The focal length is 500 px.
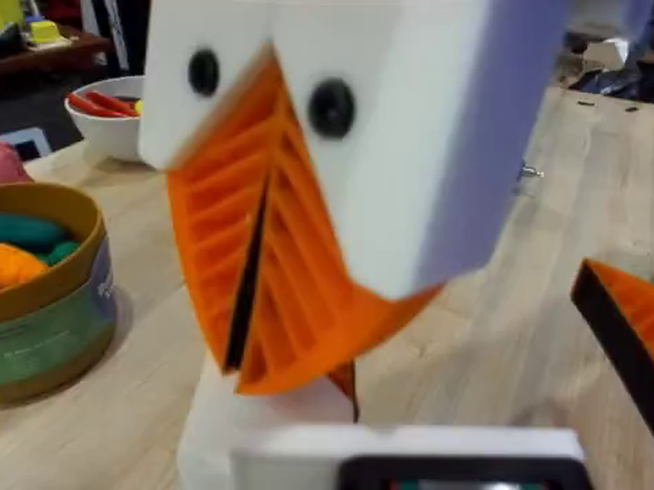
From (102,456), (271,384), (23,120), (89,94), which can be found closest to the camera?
(271,384)

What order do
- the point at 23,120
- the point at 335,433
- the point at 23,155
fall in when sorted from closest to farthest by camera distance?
the point at 335,433 < the point at 23,155 < the point at 23,120

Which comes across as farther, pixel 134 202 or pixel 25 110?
pixel 25 110

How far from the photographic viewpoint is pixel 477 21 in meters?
0.079

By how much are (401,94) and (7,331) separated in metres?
0.296

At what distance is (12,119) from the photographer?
2.943 metres

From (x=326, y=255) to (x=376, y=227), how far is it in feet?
0.088

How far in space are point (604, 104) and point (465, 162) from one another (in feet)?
2.892

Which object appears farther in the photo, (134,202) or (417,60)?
(134,202)

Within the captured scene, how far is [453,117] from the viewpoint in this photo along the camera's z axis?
0.084 m

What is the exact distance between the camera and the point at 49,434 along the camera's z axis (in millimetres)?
319

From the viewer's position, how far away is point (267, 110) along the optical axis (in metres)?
0.128

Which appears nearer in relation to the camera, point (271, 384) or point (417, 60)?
point (417, 60)

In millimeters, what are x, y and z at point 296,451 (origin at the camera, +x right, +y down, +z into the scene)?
(-5, 35, 84)

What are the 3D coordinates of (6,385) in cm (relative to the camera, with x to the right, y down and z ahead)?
(-20.0, 8.8, 31.9)

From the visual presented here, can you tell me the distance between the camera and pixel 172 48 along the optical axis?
13.6cm

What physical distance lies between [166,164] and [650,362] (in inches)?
5.80

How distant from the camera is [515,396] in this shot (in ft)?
1.113

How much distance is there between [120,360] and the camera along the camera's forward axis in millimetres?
367

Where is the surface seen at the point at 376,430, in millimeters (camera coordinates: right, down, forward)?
(9, 32, 84)

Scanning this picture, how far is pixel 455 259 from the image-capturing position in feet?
0.329

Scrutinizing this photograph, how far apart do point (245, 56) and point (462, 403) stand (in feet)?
0.949
